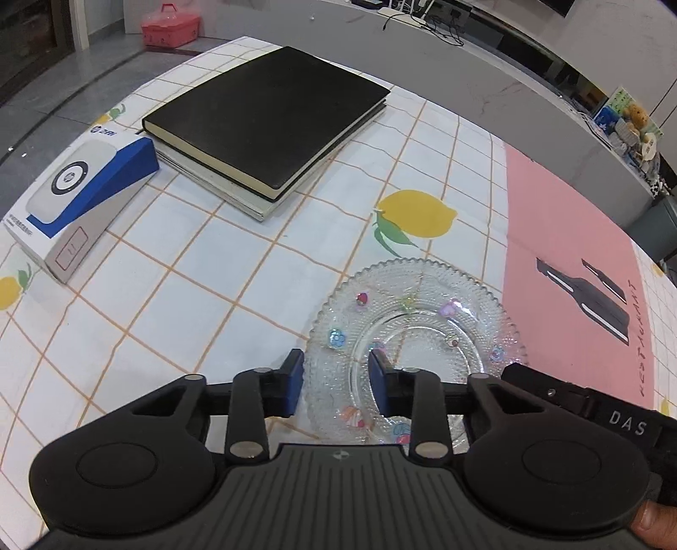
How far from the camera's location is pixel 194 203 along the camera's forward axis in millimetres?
202

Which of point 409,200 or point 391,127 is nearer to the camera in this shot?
point 409,200

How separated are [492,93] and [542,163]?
406 millimetres

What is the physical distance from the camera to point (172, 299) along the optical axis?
0.553 ft

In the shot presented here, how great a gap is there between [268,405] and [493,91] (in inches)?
55.28

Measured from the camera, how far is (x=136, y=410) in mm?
69

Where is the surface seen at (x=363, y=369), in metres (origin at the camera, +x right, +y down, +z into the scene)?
(0.013, 0.049, 0.175)

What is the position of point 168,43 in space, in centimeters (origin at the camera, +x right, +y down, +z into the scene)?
(-83.5, -116.9, 103.3)

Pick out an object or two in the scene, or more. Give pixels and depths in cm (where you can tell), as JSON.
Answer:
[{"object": "pink case", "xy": [169, 25]}, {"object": "clear glass plate", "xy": [417, 330]}, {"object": "grey counter", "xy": [486, 63], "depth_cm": 93.5}, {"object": "black notebook", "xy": [271, 118], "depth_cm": 22.6}, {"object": "pink placemat", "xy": [567, 253], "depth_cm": 27.9}]

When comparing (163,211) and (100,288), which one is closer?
(100,288)

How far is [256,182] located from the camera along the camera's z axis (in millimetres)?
193

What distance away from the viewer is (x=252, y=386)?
91mm

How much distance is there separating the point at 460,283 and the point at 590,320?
16.9cm

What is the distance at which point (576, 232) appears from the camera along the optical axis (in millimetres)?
305

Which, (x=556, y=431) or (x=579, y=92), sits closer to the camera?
(x=556, y=431)

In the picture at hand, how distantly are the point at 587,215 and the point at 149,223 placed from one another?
50.6 centimetres

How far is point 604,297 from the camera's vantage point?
26.5 cm

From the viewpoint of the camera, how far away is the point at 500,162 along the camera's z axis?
0.324 meters
